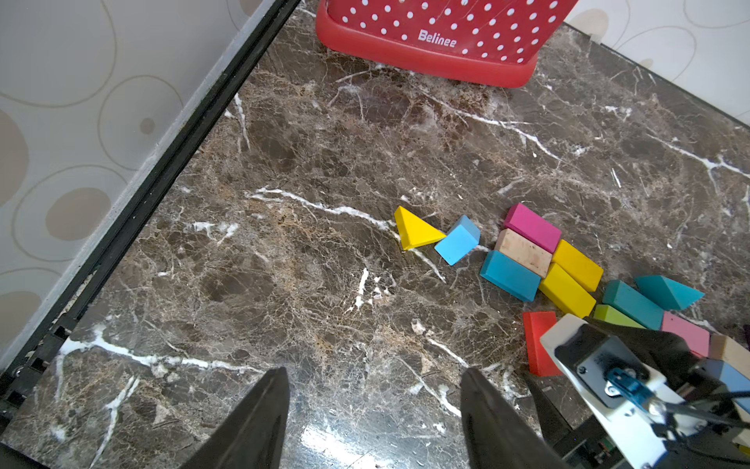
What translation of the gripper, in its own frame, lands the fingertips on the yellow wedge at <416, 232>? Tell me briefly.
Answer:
Move 0.046 metres right, 0.032 metres down and 0.179 metres forward.
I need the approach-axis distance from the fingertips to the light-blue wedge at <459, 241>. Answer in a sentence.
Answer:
Looking down the gripper's axis, the fingertips are behind the light-blue wedge at <459, 241> by 0.189 metres.
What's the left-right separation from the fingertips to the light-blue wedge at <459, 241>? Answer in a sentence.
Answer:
To be in line with the light-blue wedge at <459, 241>, the fingertips should slide 0.095 metres right.
